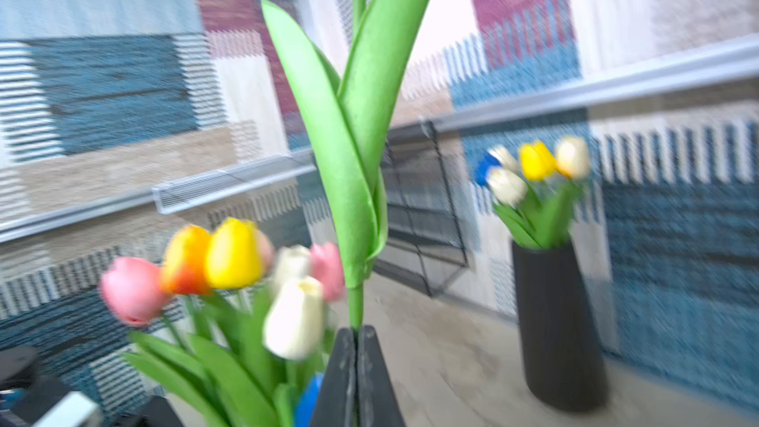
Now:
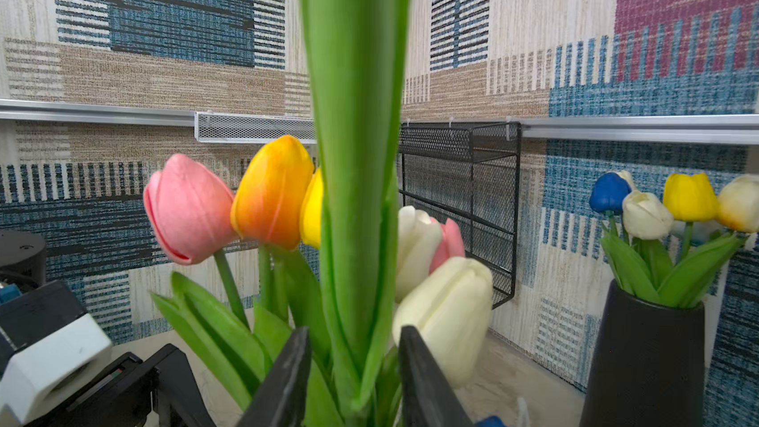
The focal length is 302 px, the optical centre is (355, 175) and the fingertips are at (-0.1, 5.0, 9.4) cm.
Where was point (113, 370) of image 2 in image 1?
out of view
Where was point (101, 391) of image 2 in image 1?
out of view
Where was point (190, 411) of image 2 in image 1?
out of view
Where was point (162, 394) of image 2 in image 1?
out of view
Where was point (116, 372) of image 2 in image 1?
out of view
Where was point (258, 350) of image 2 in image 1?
[198, 363]
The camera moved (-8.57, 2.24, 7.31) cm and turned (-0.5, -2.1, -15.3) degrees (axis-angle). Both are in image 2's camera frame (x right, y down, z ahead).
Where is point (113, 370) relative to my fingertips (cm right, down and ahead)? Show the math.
Match in image 1: out of view, so can't triangulate
Depth ≈ 20.2 cm
Right of the camera ≈ -16.2 cm
Down from the camera ≈ 12.3 cm
From the fingertips = (right, down, depth) − fingertips = (-16.2, 12.3, 20.2) − (-0.1, 5.0, 9.4) = (-16.1, 7.3, 10.8) cm
Would the fingertips close on that exact spot? no
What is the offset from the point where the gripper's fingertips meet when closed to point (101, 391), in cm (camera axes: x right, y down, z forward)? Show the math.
Match in image 1: out of view, so can't triangulate
Depth ≈ 18.7 cm
Right of the camera ≈ -15.8 cm
Down from the camera ≈ 12.6 cm
From the fingertips = (right, down, depth) − fingertips = (-15.8, 12.6, 18.7) − (-0.1, 5.0, 9.4) = (-15.7, 7.6, 9.3) cm
Would the fingertips close on that exact spot? no
